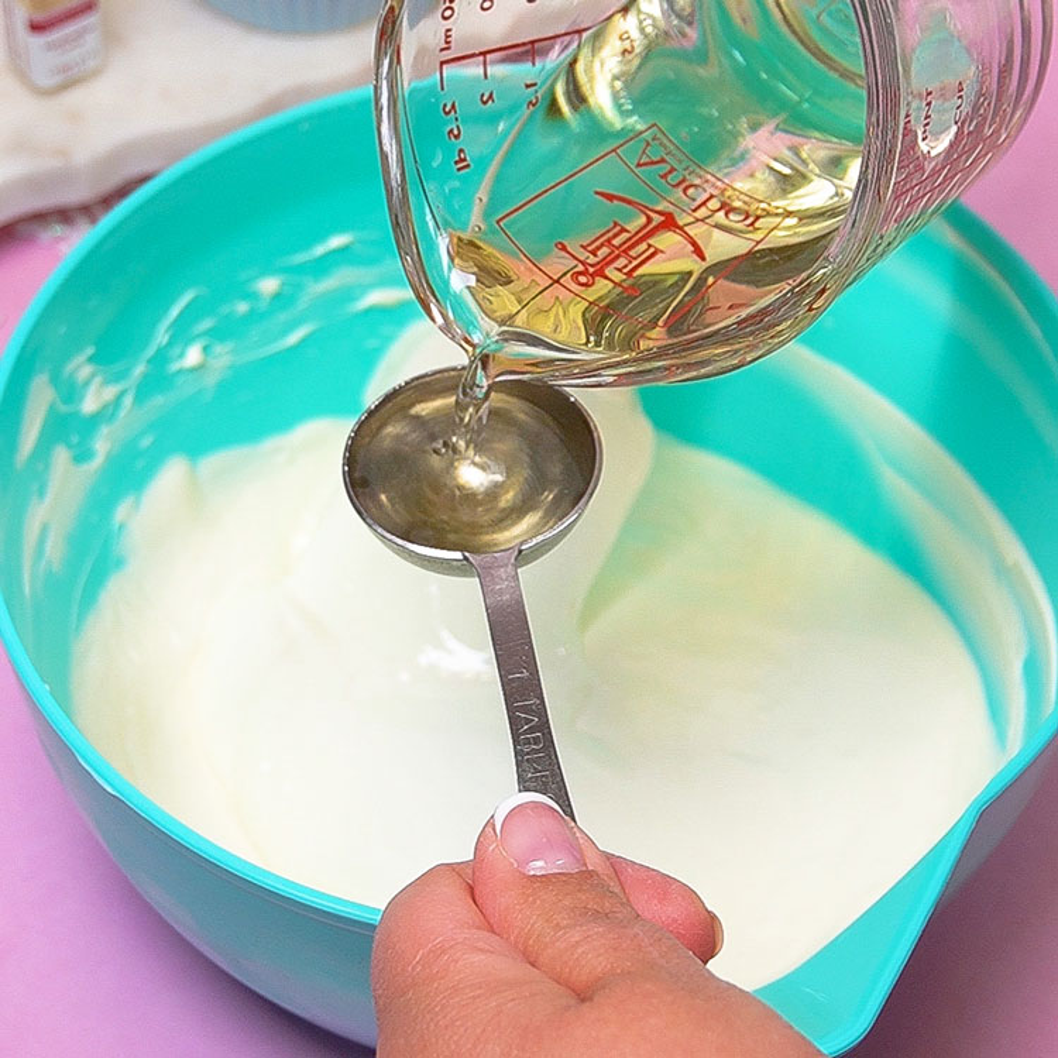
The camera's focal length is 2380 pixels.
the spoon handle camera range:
42 cm
